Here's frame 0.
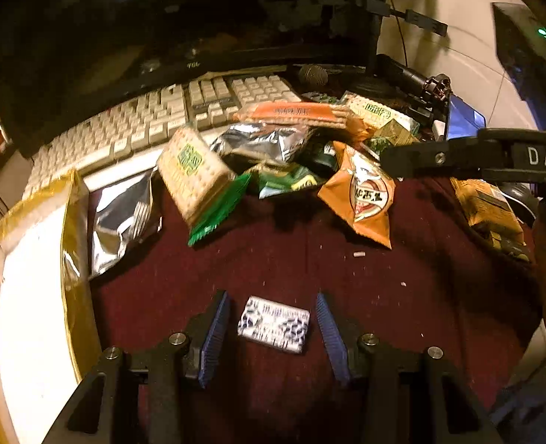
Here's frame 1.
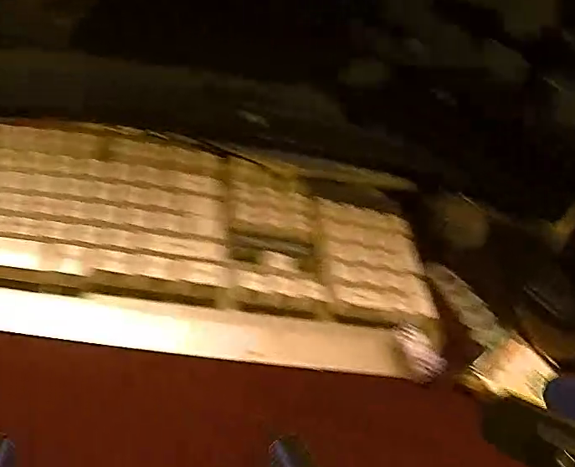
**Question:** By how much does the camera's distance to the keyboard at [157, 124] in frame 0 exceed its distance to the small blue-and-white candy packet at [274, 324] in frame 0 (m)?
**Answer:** The gap is 0.129 m.

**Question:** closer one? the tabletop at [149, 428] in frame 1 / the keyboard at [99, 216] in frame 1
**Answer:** That would be the tabletop.

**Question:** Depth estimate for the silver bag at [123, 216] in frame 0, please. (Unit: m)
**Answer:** 0.146 m or so.

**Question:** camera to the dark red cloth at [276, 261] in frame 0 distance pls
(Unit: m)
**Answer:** 0.144 m.

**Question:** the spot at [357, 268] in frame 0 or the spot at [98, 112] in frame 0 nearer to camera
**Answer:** Closer: the spot at [357, 268] in frame 0

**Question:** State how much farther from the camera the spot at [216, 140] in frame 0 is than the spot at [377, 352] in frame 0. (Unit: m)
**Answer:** 0.118 m more distance.

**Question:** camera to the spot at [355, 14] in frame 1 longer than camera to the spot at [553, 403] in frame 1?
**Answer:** Yes

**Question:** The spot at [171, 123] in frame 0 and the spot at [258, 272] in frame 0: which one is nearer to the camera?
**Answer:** the spot at [258, 272] in frame 0

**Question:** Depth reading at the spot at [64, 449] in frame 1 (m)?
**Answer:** Roughly 0.196 m from the viewpoint.

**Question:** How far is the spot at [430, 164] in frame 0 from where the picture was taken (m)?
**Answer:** Estimated at 0.092 m.

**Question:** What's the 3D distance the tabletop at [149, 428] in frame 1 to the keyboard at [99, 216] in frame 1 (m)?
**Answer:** My estimate is 0.132 m.

